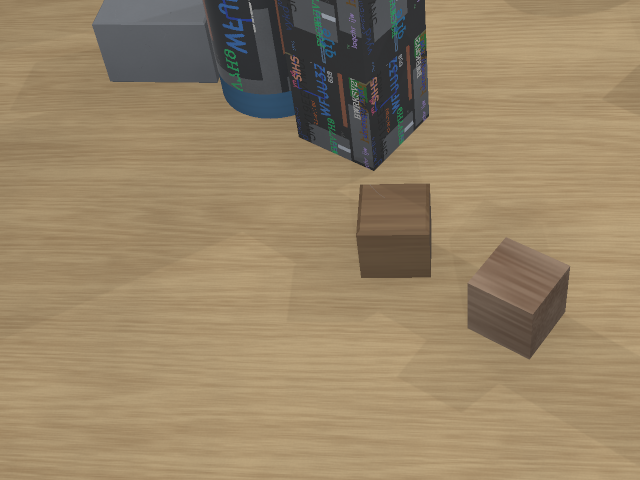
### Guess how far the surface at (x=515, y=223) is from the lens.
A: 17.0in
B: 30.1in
A: 17.0in

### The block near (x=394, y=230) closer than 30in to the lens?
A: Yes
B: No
A: Yes

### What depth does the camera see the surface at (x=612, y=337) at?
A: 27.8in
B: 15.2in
B: 15.2in

